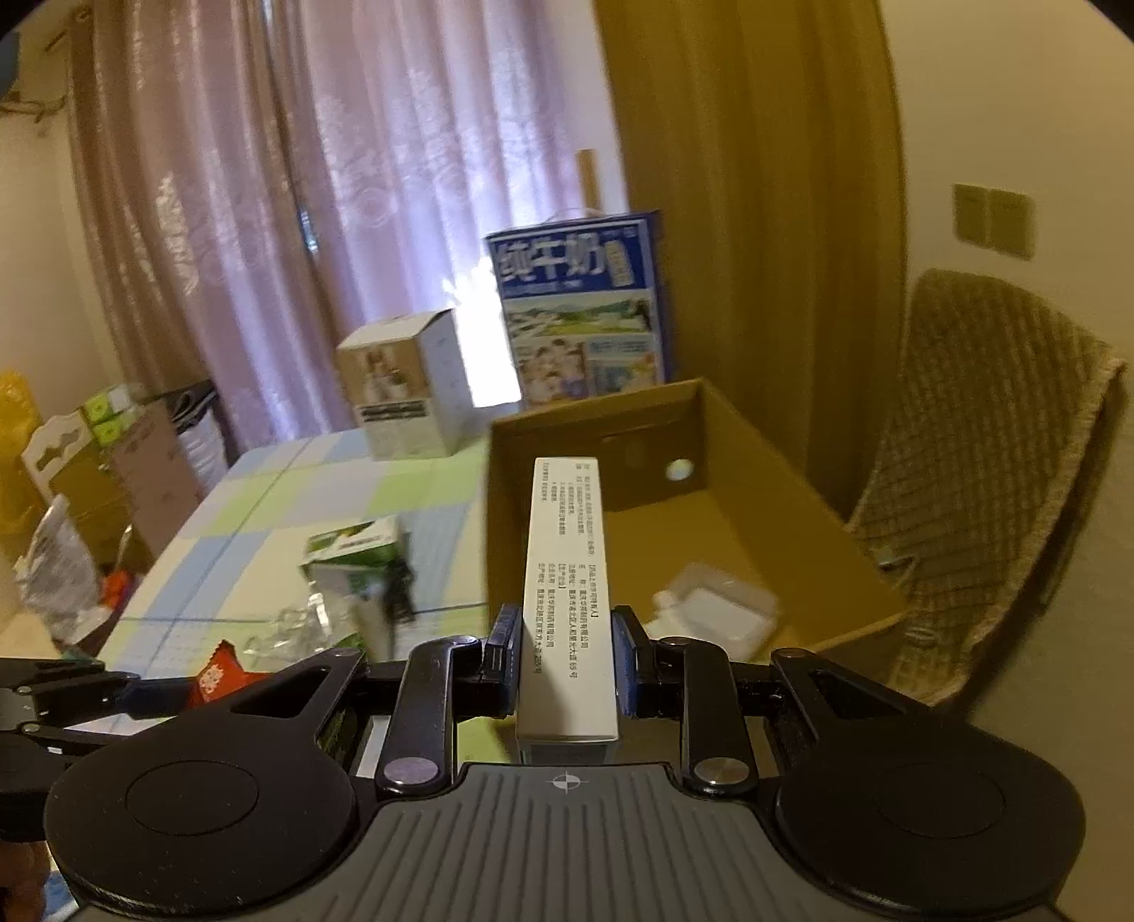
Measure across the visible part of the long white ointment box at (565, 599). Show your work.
Physical span ≈ 2.1 cm
Edge pixels: (523, 599), (609, 599)
Apparent span = 609 − 523 = 86 px
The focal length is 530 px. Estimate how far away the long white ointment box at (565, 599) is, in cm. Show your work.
Distance = focal length × physical span ÷ apparent span = 530 × 2.1 ÷ 86 = 12.9 cm
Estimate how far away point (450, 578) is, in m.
0.51
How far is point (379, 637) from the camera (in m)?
0.43
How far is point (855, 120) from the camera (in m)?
0.60
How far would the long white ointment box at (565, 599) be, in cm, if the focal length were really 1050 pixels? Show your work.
Distance = focal length × physical span ÷ apparent span = 1050 × 2.1 ÷ 86 = 25.6 cm
